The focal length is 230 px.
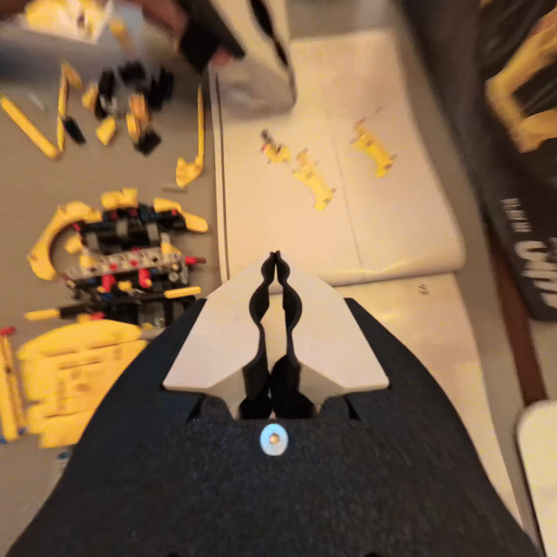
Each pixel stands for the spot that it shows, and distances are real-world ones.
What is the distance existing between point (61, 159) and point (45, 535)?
0.304 metres

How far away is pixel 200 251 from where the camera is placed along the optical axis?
21.1cm

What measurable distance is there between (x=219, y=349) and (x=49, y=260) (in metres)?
0.223

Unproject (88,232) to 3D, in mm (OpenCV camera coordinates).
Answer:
(-156, -38, 192)

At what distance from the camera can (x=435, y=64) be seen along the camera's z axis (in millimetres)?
228

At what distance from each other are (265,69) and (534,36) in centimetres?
18.2

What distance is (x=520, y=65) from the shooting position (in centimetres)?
16.4

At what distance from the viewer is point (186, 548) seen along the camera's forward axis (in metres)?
0.037

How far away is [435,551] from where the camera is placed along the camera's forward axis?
3.7cm

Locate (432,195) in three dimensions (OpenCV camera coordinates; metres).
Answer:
(0.133, -0.072, 0.201)

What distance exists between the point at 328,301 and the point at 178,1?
20.6 cm

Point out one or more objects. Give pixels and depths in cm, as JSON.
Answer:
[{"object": "dark set box", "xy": [527, 150], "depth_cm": 17.0}, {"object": "booklet", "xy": [392, 226], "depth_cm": 19.7}]

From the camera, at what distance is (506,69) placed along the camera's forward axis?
17.2 cm

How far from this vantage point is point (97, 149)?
23.2 centimetres

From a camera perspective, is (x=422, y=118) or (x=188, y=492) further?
(x=422, y=118)

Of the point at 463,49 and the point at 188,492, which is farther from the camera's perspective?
the point at 463,49

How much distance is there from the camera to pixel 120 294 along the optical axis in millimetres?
176

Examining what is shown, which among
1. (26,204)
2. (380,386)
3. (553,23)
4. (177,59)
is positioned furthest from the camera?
(177,59)
